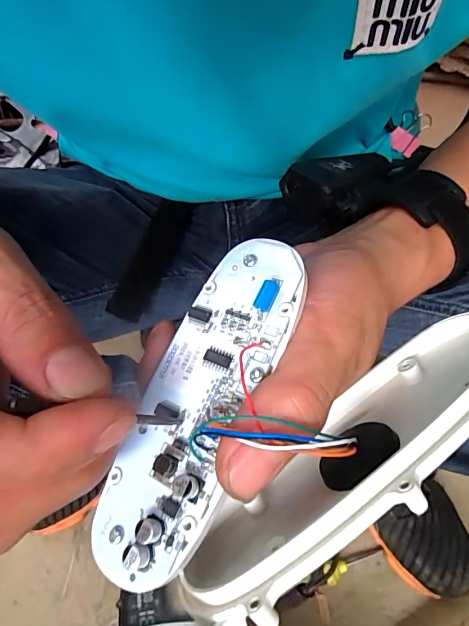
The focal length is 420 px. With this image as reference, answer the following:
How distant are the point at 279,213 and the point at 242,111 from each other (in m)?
0.117

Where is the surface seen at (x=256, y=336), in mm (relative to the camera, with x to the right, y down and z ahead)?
(7, 8, 136)

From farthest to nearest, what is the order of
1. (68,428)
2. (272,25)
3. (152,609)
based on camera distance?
(152,609)
(272,25)
(68,428)

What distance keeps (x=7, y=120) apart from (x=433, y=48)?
1072 millimetres

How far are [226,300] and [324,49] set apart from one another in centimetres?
13.9

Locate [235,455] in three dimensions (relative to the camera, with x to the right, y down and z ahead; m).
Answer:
(0.000, 0.037, 0.111)

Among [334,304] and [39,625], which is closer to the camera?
[334,304]

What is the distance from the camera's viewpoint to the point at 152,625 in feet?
1.588

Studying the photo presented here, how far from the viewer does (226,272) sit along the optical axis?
151 millimetres

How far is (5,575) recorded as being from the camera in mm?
534

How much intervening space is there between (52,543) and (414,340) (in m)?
0.577

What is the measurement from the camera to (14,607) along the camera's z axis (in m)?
0.513

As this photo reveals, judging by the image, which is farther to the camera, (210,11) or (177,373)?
(210,11)

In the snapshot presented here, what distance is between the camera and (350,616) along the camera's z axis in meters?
0.477

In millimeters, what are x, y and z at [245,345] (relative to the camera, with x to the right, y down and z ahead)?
(4, 11, 136)

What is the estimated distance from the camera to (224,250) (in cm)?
36.1

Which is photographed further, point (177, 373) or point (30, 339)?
point (177, 373)

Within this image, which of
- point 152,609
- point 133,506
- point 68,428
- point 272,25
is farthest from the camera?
point 152,609

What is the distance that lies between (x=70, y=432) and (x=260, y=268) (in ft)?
0.262

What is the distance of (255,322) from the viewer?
0.454 ft

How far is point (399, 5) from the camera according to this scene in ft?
0.601

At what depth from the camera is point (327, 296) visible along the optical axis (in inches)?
5.66

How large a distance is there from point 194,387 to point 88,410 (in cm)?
4.1
